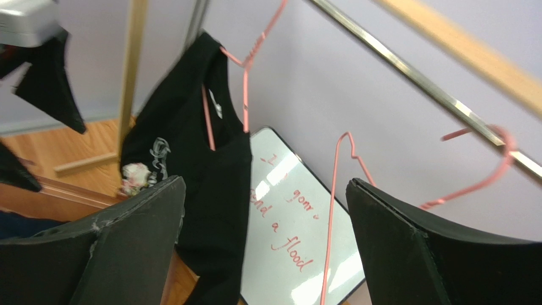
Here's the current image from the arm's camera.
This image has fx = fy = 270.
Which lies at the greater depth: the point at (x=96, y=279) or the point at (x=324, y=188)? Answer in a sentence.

Comparing how far the point at (x=96, y=279) and the point at (x=324, y=188) are from the camera, the farther is the point at (x=324, y=188).

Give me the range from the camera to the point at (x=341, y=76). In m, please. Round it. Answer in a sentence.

Relative to the camera, the point at (x=341, y=76) sits at a depth of 0.56 metres.

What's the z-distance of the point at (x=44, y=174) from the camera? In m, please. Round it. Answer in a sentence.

The point at (x=44, y=174) is at a depth of 0.58 metres.

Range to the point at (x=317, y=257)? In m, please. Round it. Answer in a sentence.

The point at (x=317, y=257) lies at roughly 0.59 metres from the camera.

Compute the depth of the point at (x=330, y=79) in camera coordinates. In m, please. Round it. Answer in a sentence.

Along the camera's viewing axis, the point at (x=330, y=79) is 0.58 metres out.

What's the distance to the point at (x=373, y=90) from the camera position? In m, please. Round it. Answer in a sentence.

By my estimate, the point at (x=373, y=90) is 0.53 metres from the camera.

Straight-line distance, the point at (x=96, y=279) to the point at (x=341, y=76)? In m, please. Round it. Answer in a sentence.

Going straight from the point at (x=96, y=279) to the point at (x=341, y=76) covers 0.56 metres.

